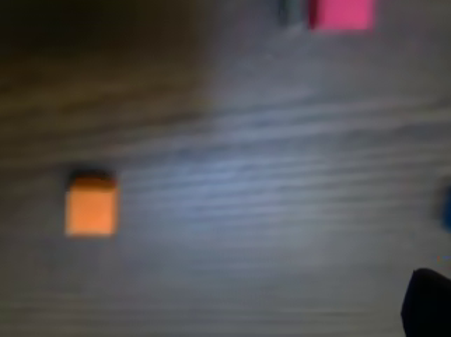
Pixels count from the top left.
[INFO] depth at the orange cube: 26.0 centimetres
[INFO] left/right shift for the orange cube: Left by 5.9 centimetres
